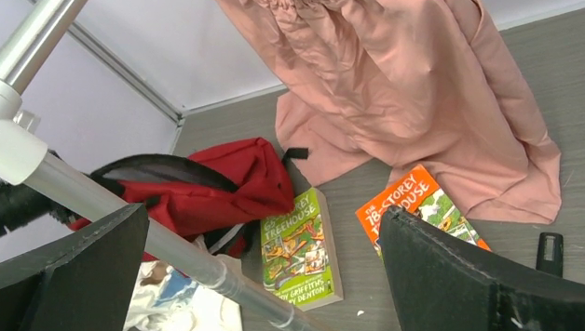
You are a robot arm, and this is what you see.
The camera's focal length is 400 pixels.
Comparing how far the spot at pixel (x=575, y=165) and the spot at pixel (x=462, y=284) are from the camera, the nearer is the spot at pixel (x=462, y=284).
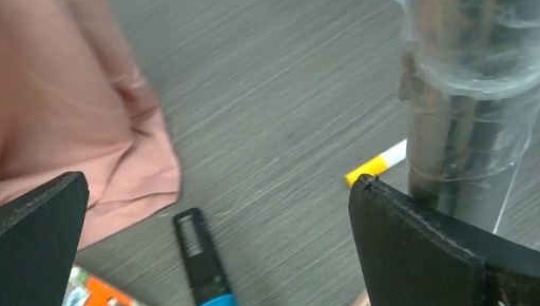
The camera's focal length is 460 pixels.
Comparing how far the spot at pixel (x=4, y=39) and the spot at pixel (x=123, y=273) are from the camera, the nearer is the spot at pixel (x=4, y=39).
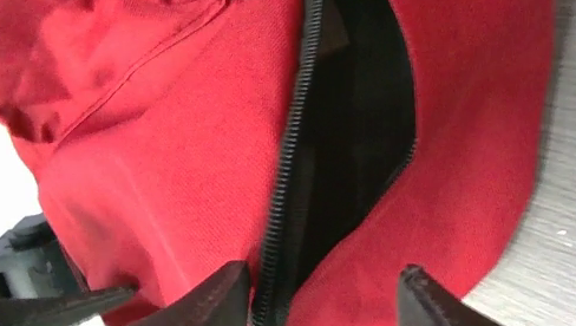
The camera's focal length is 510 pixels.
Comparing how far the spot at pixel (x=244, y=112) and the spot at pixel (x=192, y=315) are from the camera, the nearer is the spot at pixel (x=192, y=315).
